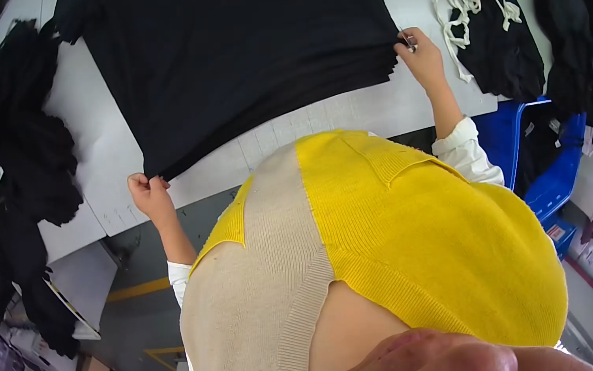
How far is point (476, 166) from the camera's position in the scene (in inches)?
11.95

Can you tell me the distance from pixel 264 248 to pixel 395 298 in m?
0.12

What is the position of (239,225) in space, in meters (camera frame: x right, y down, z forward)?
(-0.056, 0.038, 0.230)

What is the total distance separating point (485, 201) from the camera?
16.1 cm

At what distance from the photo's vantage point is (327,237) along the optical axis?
0.20 m

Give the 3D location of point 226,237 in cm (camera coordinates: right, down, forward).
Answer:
(-6.9, 5.0, 22.6)

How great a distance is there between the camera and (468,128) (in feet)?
1.05

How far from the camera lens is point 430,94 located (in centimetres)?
34.4

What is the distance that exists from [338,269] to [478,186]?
0.492ft

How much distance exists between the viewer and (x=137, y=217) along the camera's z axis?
0.53m

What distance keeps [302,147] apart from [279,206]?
110mm

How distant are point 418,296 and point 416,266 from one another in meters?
0.02

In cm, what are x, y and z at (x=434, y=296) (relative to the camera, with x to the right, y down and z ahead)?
(9.6, 7.8, 13.8)

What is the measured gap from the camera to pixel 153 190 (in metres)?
0.35

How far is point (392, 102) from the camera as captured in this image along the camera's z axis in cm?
48.3

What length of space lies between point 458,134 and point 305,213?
29.0 cm

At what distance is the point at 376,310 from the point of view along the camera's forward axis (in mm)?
143

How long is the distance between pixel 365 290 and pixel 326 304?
0.03 meters
